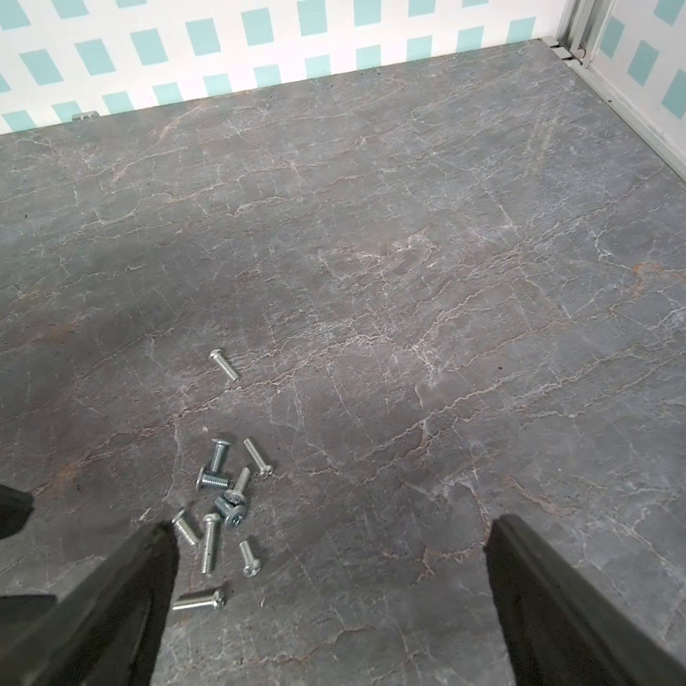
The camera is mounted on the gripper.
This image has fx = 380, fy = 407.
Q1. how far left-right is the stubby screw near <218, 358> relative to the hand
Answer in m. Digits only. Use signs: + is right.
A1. -0.07

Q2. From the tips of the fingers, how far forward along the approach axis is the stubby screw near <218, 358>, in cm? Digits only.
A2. 14

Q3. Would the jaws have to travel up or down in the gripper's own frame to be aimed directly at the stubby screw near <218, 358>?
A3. down

